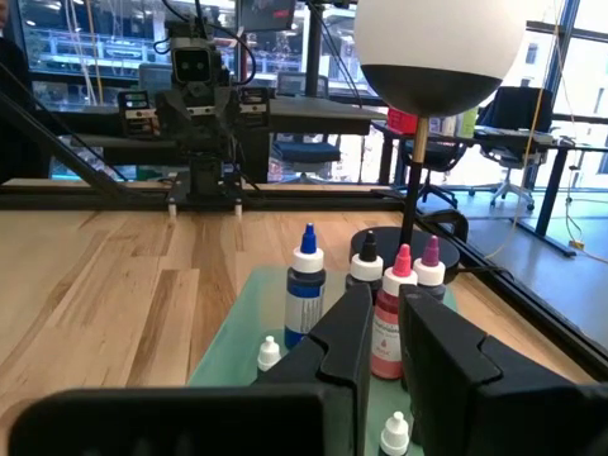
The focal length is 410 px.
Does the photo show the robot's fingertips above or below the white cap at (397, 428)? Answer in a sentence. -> In the photo, the robot's fingertips are above the white cap at (397, 428).
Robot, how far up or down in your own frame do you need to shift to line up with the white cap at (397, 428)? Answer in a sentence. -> The white cap at (397, 428) is 15.1 centimetres down.
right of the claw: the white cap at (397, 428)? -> yes
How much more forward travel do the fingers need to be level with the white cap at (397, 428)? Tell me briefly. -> 10.1 centimetres forward.
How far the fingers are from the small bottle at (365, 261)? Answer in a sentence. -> It's 24.1 centimetres.
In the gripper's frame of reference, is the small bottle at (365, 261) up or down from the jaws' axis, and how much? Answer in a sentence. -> Shift 9.3 centimetres down.
